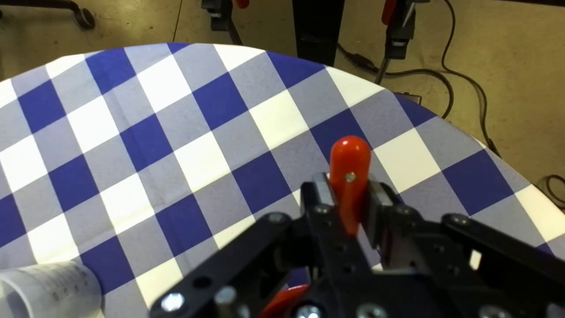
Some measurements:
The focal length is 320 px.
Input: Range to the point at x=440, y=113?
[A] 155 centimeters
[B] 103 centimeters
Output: B
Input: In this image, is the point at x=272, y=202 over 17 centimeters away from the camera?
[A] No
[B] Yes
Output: B
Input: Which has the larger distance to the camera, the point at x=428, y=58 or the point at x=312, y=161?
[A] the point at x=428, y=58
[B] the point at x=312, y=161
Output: A
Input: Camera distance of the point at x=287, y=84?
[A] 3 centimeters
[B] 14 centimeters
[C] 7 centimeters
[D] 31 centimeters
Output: D
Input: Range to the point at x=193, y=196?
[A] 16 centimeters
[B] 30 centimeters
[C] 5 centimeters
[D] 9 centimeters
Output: B
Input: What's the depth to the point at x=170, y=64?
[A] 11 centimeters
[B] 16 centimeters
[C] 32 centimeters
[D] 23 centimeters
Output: C
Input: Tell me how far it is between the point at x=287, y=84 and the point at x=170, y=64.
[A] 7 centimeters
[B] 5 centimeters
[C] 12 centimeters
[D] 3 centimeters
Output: C
